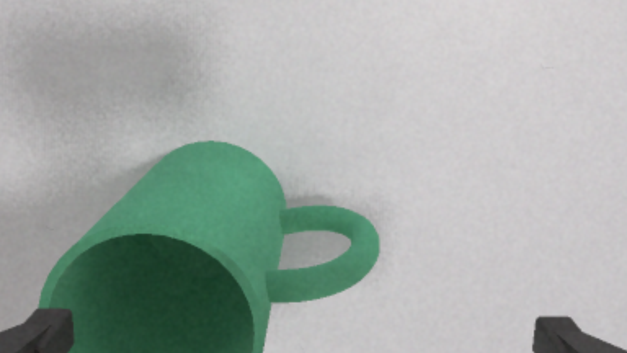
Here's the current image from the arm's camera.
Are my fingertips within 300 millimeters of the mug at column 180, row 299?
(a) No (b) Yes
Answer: b
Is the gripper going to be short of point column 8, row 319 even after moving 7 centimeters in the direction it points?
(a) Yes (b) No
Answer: a
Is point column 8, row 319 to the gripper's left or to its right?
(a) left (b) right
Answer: a
